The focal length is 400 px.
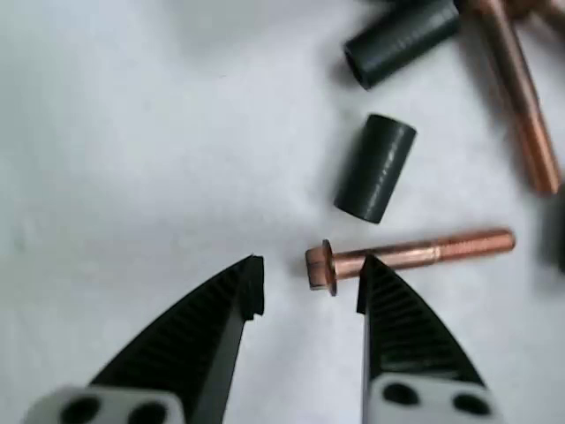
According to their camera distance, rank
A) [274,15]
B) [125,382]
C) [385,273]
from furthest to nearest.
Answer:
[274,15] > [385,273] > [125,382]

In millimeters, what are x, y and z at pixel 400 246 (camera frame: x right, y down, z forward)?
(43, 13, 147)

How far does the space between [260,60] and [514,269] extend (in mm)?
124

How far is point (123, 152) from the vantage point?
6.16 inches

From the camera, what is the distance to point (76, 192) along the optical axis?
0.159 m

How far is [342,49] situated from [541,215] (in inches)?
3.77

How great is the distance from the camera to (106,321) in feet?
0.533

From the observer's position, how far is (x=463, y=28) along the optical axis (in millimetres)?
142

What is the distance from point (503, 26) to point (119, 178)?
5.78 inches

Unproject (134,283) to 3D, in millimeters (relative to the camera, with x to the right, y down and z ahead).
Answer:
(-60, 29, 160)

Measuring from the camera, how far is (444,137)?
0.148 metres

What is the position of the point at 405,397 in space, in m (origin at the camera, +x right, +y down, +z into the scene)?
(0.023, 0.034, 0.075)

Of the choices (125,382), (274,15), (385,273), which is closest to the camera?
(125,382)

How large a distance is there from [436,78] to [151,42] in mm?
107

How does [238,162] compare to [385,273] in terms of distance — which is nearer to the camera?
[385,273]

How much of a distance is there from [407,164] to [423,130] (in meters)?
0.014

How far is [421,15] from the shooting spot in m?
0.126

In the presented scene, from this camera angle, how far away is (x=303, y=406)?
0.530ft

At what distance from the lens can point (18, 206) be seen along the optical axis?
0.161m

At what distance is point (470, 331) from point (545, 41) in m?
0.110

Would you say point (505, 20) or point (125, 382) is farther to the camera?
point (505, 20)

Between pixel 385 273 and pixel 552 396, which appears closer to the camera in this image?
pixel 385 273

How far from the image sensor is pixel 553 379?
155mm
